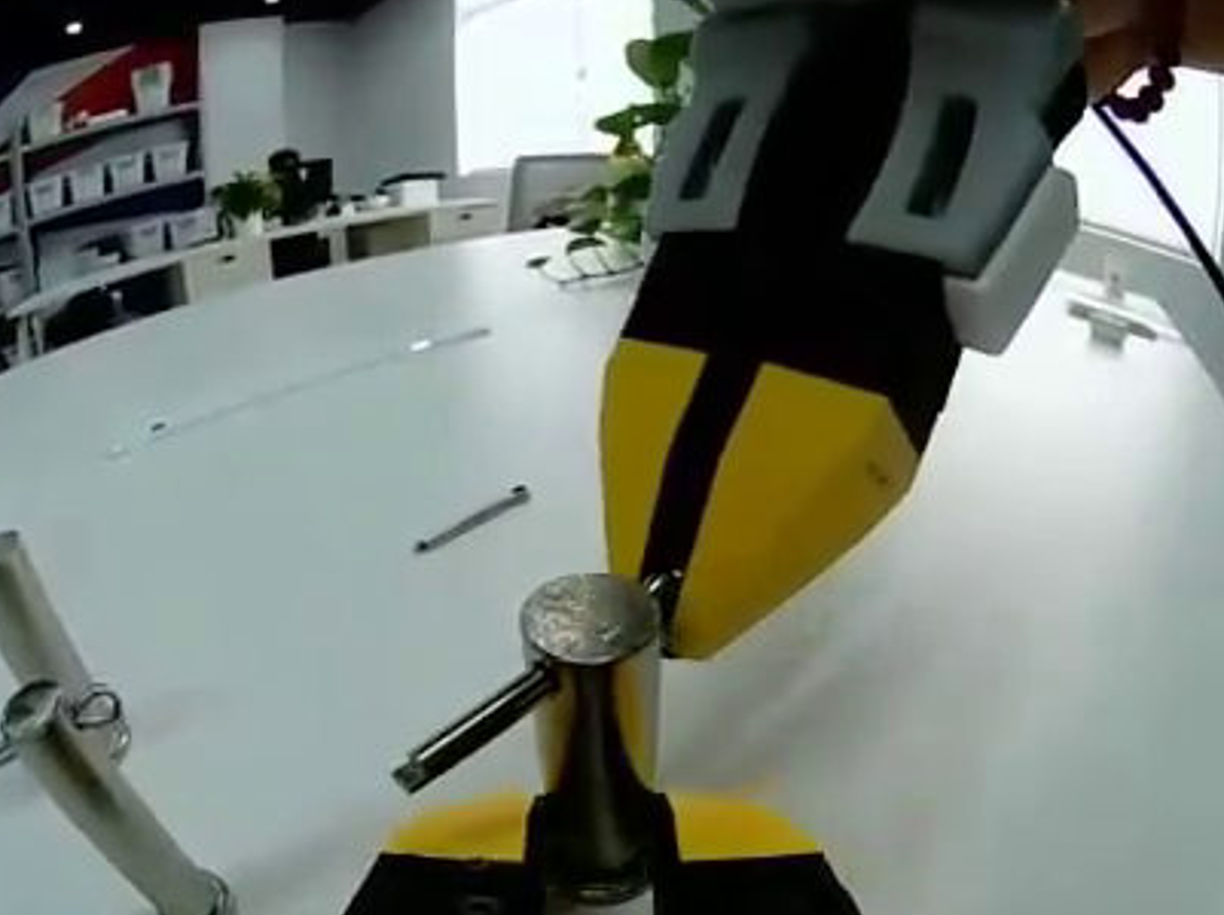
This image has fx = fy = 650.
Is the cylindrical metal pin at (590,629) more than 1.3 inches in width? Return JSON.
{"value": false}
